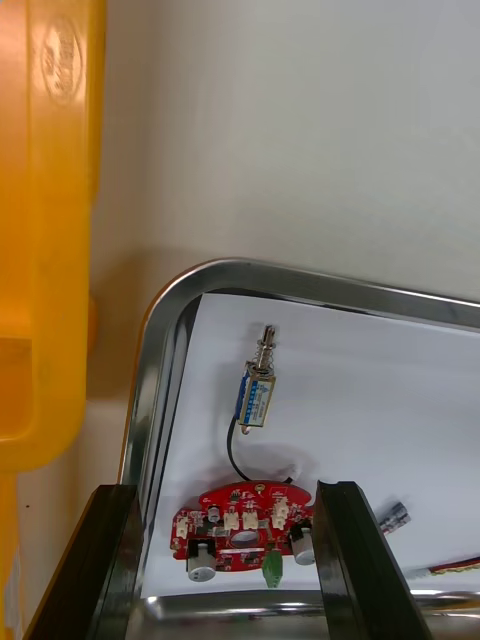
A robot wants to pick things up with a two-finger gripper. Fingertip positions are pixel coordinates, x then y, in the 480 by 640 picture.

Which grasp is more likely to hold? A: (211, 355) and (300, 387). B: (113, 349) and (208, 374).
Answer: A

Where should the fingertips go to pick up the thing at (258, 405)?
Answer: [[223, 364], [288, 378]]

